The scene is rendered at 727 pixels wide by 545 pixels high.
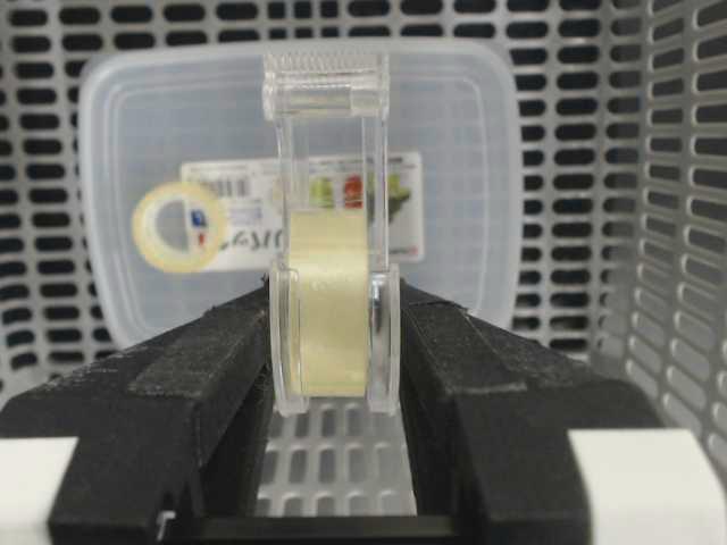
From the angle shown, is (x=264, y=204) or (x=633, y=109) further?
(x=633, y=109)

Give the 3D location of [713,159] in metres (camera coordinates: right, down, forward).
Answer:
(0.176, -0.052, 0.348)

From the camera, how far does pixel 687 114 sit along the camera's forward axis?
1.199ft

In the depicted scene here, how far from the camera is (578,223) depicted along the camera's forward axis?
0.44m

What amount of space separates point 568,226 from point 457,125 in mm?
133

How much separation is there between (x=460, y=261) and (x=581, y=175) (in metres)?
0.13

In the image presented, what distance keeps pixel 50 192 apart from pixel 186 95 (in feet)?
0.48

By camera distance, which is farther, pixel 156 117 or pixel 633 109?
pixel 633 109

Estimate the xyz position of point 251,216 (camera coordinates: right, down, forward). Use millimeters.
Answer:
(-48, -25, 349)

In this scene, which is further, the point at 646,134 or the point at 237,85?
the point at 646,134

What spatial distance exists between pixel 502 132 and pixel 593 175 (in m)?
0.11

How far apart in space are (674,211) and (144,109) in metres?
0.28

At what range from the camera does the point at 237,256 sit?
0.35 meters

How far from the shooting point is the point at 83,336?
0.44 m

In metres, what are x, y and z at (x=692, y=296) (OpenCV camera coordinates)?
(0.176, 0.015, 0.372)

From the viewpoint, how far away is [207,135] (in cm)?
34.1

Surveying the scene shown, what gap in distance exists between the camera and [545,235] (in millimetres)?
434

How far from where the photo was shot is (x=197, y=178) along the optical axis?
344mm

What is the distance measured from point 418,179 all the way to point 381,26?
0.381 ft

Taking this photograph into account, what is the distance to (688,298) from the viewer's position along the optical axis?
37.5 centimetres

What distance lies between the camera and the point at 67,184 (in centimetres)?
42.6
